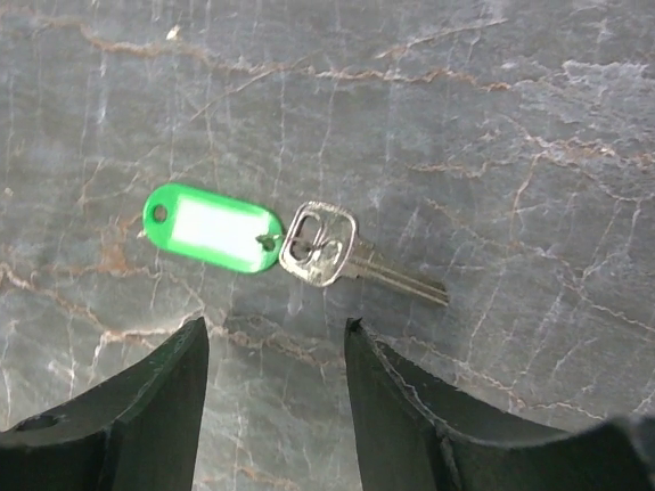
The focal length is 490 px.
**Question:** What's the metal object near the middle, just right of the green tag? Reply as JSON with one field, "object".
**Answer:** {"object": "key"}

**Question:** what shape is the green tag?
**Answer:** rounded rectangle

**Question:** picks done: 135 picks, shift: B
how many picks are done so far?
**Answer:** 135 picks

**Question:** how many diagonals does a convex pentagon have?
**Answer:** five

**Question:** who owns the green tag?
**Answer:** Can't tell who owns the tag from the photo.

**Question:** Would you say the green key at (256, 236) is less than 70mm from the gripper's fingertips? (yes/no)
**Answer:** yes

